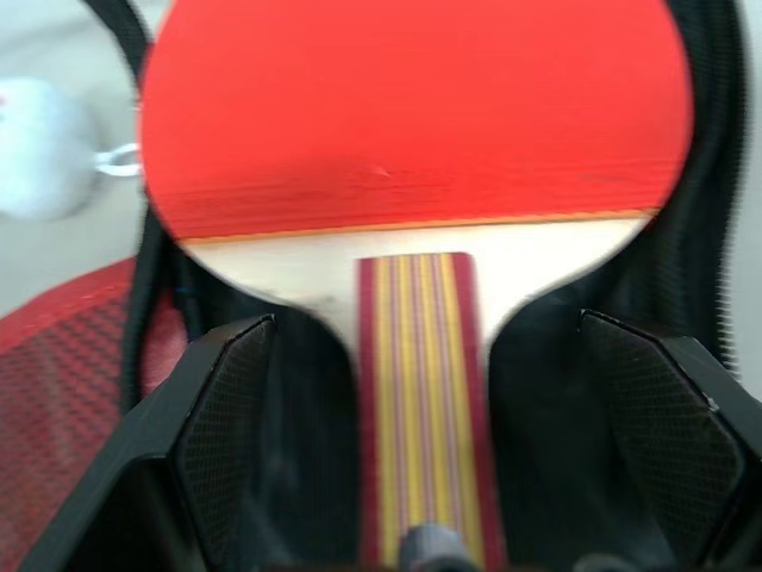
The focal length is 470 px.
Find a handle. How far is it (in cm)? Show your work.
Position in the image: (419, 392)
Endpoints: (429, 254), (432, 522)
Size in pixels = √((432 - 429)² + (522 - 254)²) = 268 px
True size ≈ 5.5 cm
Distance = focal length × true size / size in pixels = 470 × 5.5 / 268 = 9.6 cm
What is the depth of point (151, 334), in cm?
13.3
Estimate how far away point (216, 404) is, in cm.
6.9
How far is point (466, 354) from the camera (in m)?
0.10
